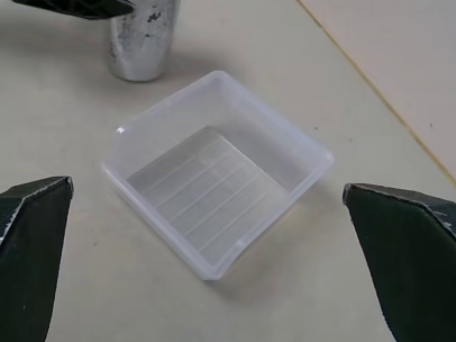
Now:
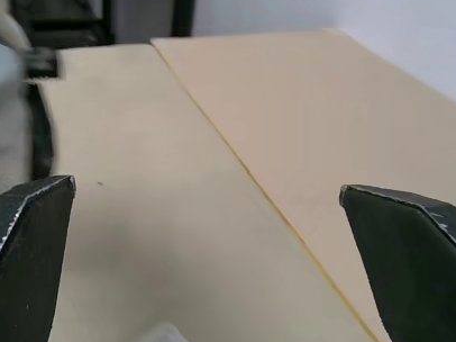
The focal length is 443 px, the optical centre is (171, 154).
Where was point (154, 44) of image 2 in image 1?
out of view
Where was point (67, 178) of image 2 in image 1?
on the gripper
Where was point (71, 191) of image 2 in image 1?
on the gripper
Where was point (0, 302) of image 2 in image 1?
on the gripper
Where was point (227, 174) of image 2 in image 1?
out of view
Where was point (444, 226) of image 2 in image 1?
on the gripper
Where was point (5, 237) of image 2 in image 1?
on the gripper
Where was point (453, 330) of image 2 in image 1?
on the gripper
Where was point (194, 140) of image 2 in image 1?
out of view
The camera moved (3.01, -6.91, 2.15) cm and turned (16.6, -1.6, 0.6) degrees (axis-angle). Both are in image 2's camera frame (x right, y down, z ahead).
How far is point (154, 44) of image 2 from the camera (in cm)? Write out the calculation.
Same point in image 1: out of view, so can't triangulate
Estimated depth ≈ 74.2 cm
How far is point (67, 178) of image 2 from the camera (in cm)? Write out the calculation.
Same point in image 1: it moves with the camera, so can't triangulate
Estimated depth ≈ 10.0 cm
